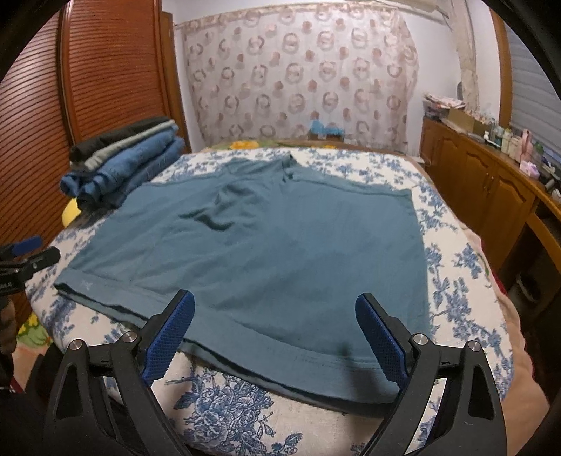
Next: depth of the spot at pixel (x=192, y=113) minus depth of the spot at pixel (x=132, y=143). 66.0 inches
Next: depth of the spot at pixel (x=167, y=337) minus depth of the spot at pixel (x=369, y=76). -54.4 inches
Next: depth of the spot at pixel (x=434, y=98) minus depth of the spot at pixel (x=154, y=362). 46.2 inches
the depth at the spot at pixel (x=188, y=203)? 11.2 inches
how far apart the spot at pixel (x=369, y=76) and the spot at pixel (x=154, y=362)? 87.7 inches
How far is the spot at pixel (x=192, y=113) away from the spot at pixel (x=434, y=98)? 96.6 inches
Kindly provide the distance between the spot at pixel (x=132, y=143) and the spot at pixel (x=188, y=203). 8.1 inches
